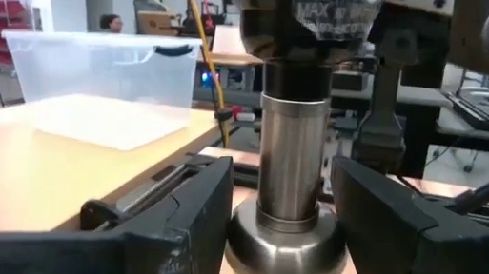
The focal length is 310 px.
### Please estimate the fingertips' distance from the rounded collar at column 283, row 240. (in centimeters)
2.9 cm

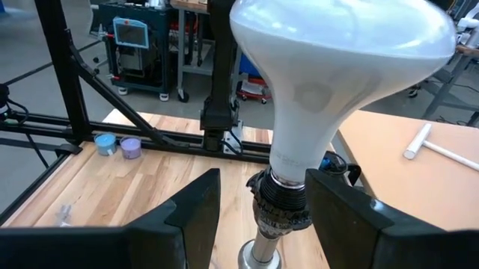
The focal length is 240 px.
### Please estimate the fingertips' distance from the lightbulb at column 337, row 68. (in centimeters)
6.1 cm

